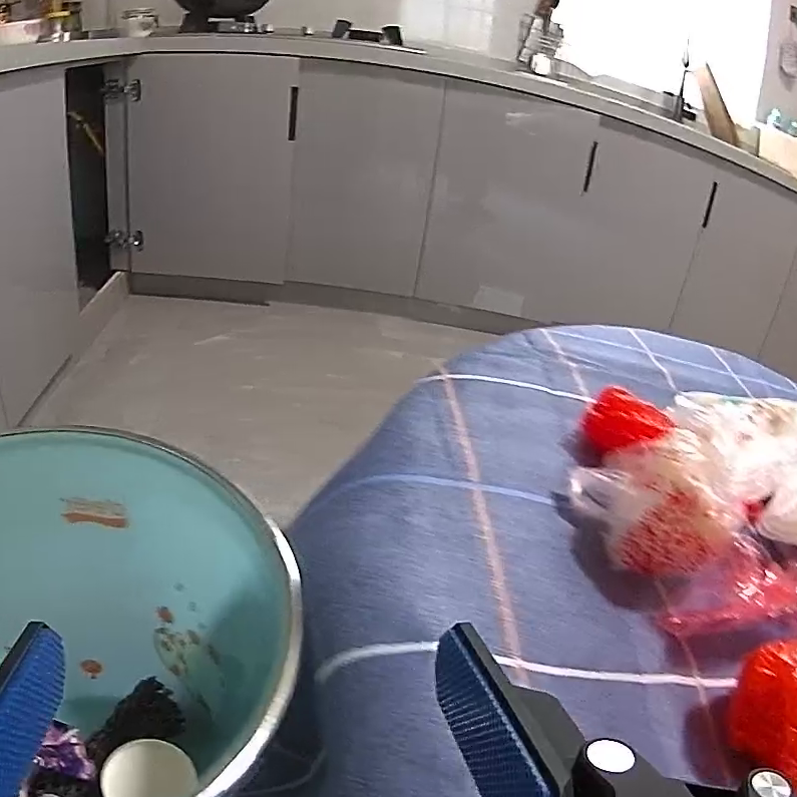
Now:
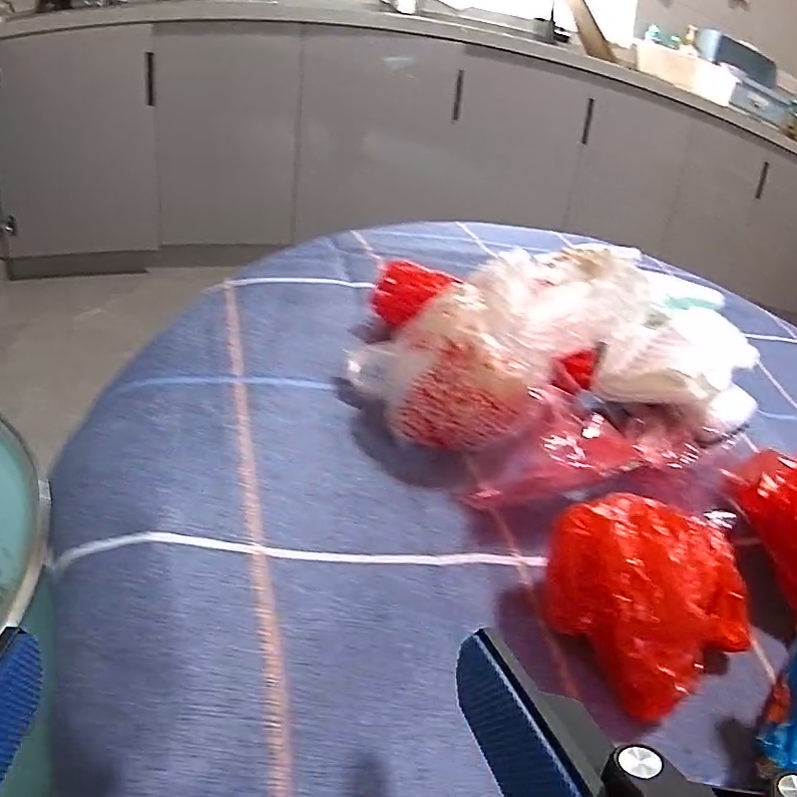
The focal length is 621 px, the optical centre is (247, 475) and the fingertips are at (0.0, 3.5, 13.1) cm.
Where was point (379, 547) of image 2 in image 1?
[603, 665]
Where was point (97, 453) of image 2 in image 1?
[361, 549]
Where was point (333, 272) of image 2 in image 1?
[534, 375]
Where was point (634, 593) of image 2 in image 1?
out of view
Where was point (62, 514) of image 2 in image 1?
[338, 610]
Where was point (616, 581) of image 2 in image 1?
[789, 716]
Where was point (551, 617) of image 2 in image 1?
[730, 736]
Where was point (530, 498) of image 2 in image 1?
[716, 631]
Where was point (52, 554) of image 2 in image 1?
[328, 646]
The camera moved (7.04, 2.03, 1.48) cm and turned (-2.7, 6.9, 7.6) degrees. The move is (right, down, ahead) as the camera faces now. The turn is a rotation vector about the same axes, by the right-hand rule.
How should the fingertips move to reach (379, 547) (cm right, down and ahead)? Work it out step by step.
Same point in image 1: (603, 665)
Lens distortion: too large to triangulate
Depth ≈ 19.0 cm
Right of the camera = (x - centre x) × depth / focal length = (379 - 247) × 19.0 / 621 = 4.0 cm
Down from the camera = (y - centre y) × depth / focal length = (547 - 475) × 19.0 / 621 = 2.2 cm
From the fingertips = (right, down, depth) - fingertips = (4.0, 2.2, 19.0) - (0.0, 3.5, 13.1) = (4.0, -1.3, 5.9) cm
Between the fingers? no
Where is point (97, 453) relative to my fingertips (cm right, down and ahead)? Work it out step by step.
Same point in image 1: (361, 549)
Lens distortion: small
Corrected for the turn = (361, 549) rotated by (2.7, -6.9, -7.6) degrees = (292, 508)
Disparity in x = 292 - 97 = 195 px
Pixels from centre = 292 - 247 = 45 px
Depth = (focal length × move right - pixels from centre × move ahead) / disparity = (621 × 7.04 - 45 × 1.48) / 195 = (4371.84 - 66.6) / 195 = 4305.24 / 195 = 22.1 cm
Right of the camera ≈ -5.5 cm
Down from the camera ≈ -0.8 cm
From the fingertips = (right, down, depth) - fingertips = (-5.5, -0.8, 22.1) - (0.0, 3.5, 13.1) = (-5.5, -4.3, 9.0) cm
Between the fingers? no
